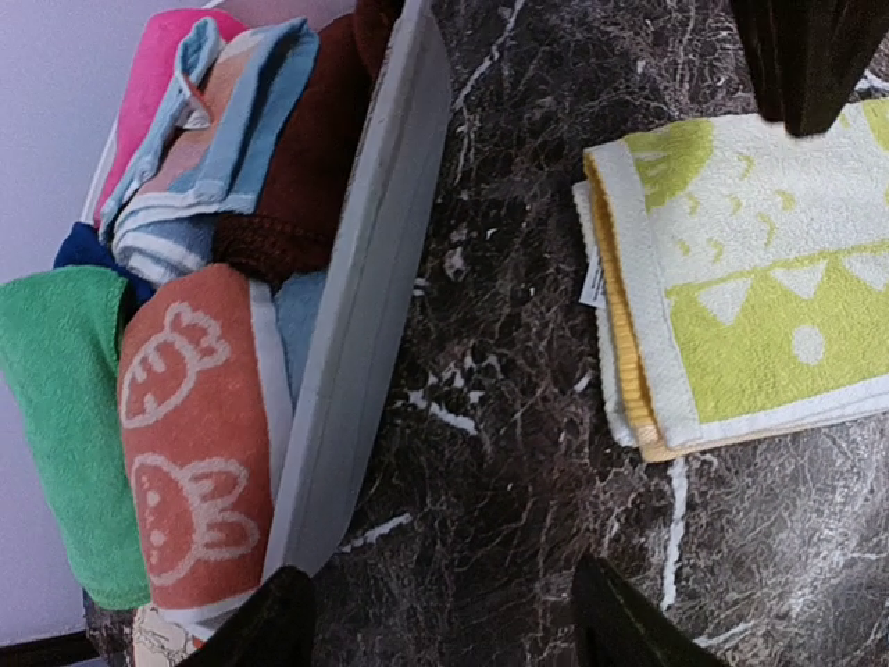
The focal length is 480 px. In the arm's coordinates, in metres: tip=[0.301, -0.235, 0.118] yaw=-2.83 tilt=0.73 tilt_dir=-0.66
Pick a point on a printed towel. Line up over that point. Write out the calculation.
Printed towel: at (214, 167)
Spot straight below the gripper: (558, 500)
Gap right in the picture ≈ -0.101 m
Gap up in the picture ≈ 0.131 m
Picture right, in the arm's axes = (cos(yaw), sin(yaw)) = (cos(-2.83), sin(-2.83)) = (-0.952, -0.307)
Picture up, in the arm's axes = (-sin(yaw), cos(yaw)) = (0.307, -0.952)
Move = gap right · picture right + gap up · picture up = -0.101 · (-0.952, -0.307) + 0.131 · (0.307, -0.952) = (0.136, -0.094) m
New position = tip + move = (0.301, -0.235) + (0.136, -0.094) = (0.437, -0.329) m
Distance to move = √(0.136² + (-0.094)²) = 0.165 m
Lined up to begin with (within 0.02 m)? 0.165 ≥ 0.02, so no
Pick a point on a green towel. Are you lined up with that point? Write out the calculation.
Green towel: at (63, 313)
Spot straight below the gripper: (558, 500)
Gap right in the picture ≈ -0.171 m
Gap up in the picture ≈ 0.077 m
Picture right, in the arm's axes = (cos(yaw), sin(yaw)) = (cos(-2.83), sin(-2.83)) = (-0.952, -0.307)
Picture up, in the arm's axes = (-sin(yaw), cos(yaw)) = (0.307, -0.952)
Move = gap right · picture right + gap up · picture up = -0.171 · (-0.952, -0.307) + 0.077 · (0.307, -0.952) = (0.186, -0.021) m
New position = tip + move = (0.301, -0.235) + (0.186, -0.021) = (0.487, -0.256) m
Distance to move = √(0.186² + (-0.021)²) = 0.187 m
Lined up (within 0.02 m)? 0.187 ≥ 0.02, so no
